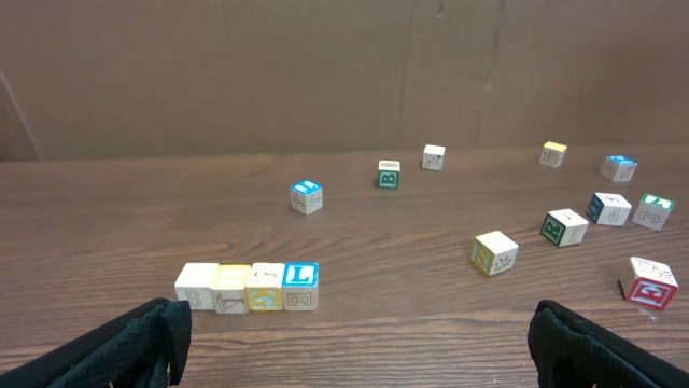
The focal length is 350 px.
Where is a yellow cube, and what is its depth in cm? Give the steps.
Pixel: (264, 285)
Edges: (265, 263), (265, 310)
Span in pixels = 310 - 263 = 47 px
Real span ≈ 4.1 cm
Distance = focal length · real span / span in pixels = 350 · 4.1 / 47 = 30.5 cm
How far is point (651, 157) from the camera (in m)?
0.597
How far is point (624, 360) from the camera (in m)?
0.062
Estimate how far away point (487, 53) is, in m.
0.545
